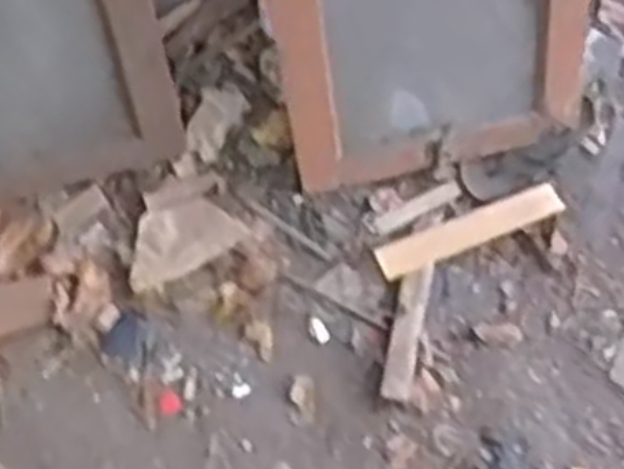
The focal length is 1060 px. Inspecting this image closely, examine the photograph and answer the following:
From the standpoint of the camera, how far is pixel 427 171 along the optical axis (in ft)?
5.555

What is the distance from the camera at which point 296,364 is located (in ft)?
5.286

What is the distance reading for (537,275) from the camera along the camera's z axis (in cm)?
165.4

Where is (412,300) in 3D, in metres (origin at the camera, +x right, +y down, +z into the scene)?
(0.155, 0.101, 1.634)

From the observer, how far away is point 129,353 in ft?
5.299

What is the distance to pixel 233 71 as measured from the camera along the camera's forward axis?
1751 millimetres

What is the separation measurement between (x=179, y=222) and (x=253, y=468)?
0.407 metres

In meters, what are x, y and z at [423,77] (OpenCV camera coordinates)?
(0.184, -0.260, 1.759)

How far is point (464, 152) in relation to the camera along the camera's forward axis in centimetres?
171.6

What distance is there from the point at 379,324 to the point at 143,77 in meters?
0.515

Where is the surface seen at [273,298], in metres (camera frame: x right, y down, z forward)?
(-0.061, 0.100, 1.656)

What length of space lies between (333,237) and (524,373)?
363 millimetres

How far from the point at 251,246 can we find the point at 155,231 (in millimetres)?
153

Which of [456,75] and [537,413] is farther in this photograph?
[456,75]

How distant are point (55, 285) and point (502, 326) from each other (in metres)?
0.694

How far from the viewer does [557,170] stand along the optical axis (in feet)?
5.561

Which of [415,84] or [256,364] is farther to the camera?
[415,84]

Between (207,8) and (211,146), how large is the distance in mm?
243

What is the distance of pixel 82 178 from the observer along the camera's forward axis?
1701 millimetres

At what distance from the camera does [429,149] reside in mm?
1660

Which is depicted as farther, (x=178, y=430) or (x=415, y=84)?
(x=415, y=84)
